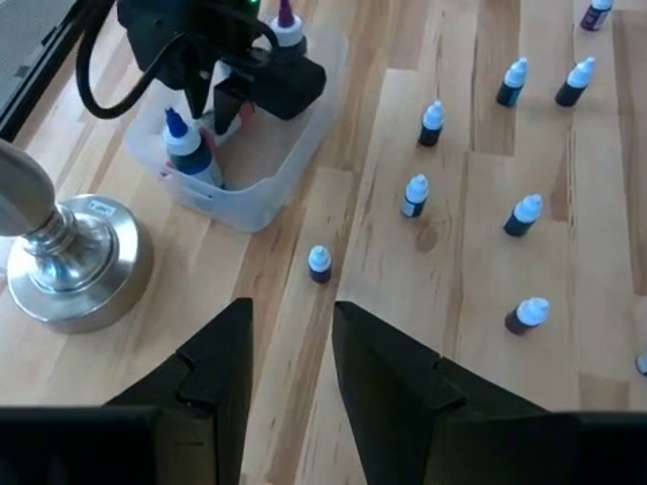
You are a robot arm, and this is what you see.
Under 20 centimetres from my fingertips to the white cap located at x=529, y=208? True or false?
false
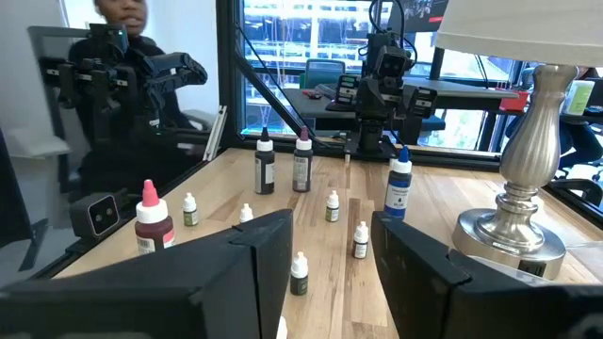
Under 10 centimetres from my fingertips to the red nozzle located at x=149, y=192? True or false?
false
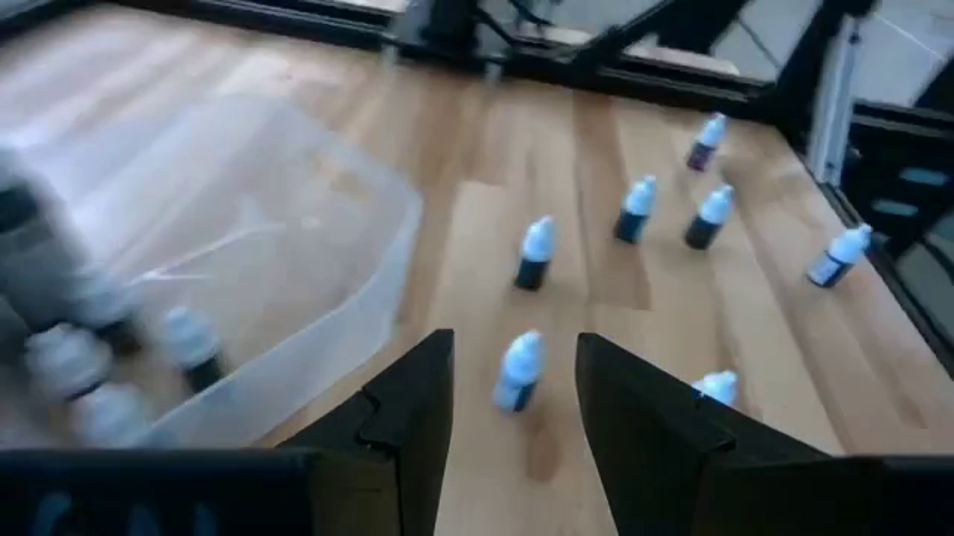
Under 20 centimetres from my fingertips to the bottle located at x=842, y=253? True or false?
false
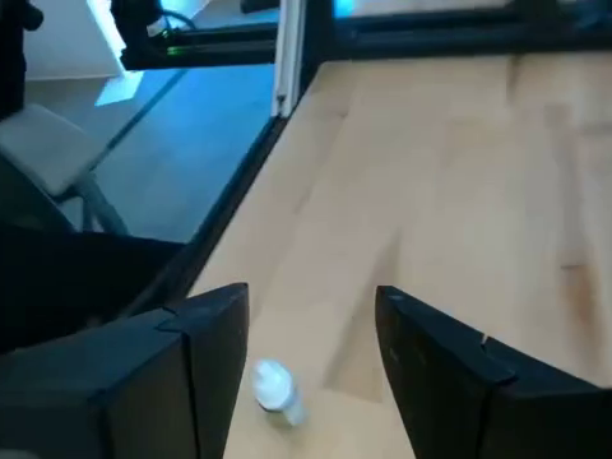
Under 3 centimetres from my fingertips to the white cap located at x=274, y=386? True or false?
false
